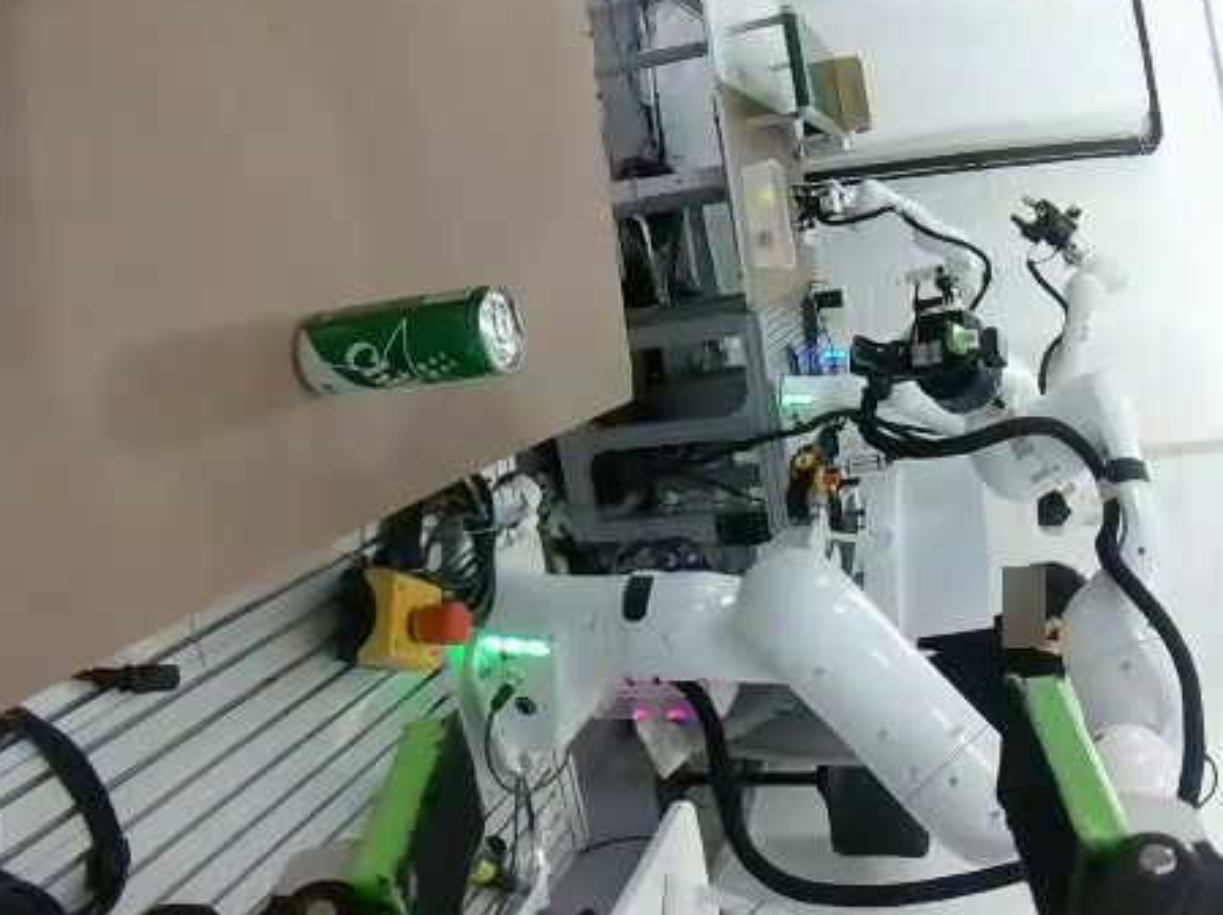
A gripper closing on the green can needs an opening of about 4.9 centimetres.
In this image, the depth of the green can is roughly 53.1 centimetres.
